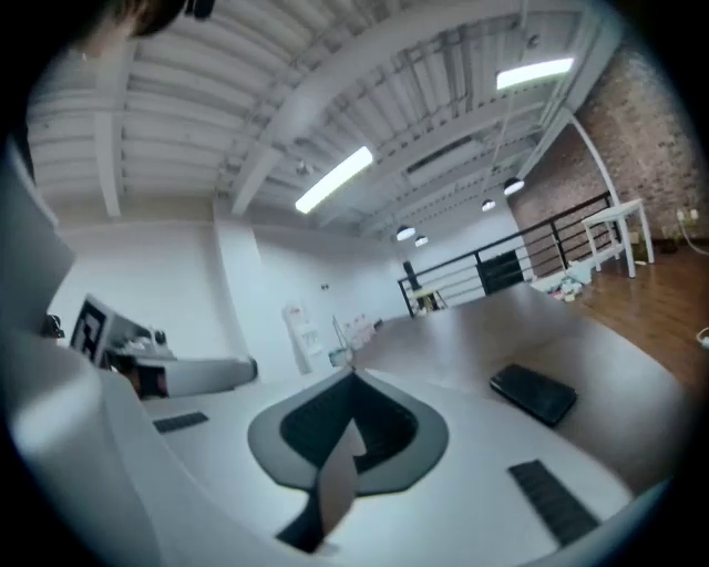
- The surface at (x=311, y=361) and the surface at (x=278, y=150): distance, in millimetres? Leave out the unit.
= 2691
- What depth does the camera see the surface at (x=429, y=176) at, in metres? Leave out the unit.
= 2.955
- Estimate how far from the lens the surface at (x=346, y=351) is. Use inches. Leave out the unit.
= 106.5
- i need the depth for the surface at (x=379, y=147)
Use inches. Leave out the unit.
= 90.8
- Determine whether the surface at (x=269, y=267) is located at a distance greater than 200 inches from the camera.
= nope
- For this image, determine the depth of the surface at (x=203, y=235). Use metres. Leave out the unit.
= 1.822
